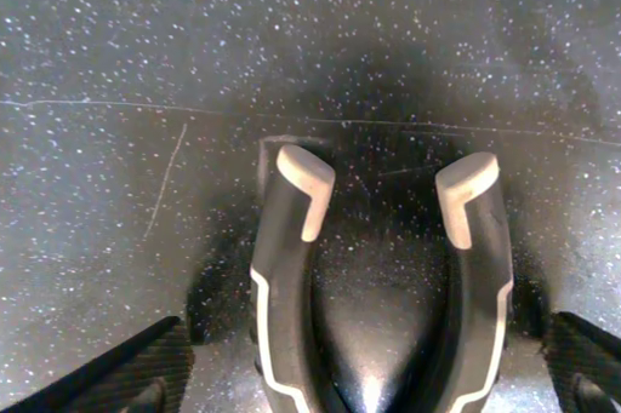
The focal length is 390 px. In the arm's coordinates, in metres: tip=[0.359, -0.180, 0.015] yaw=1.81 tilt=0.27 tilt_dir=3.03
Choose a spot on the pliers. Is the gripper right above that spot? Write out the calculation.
Pliers: pixel (453, 389)
Going straight down, the gripper lands at: (359, 333)
Error right in the image ≈ 0.020 m
Error up in the image ≈ -0.005 m
Image right, in the arm's axes = (cos(yaw), sin(yaw)) = (cos(1.81), sin(1.81)) = (-0.237, 0.972)
Image up, in the arm's axes = (-sin(yaw), cos(yaw)) = (-0.972, -0.237)
Move = error right · image right + error up · image up = 0.020 · (-0.237, 0.972) + (-0.005) · (-0.972, -0.237) = (0.000, 0.021) m
Goal = tip + move = (0.359, -0.180) + (0.000, 0.021) = (0.359, -0.159) m
Length of the move = √(0.000² + 0.021²) = 0.021 m
Lined up (within 0.02 m)? 0.021 ≥ 0.02, so no
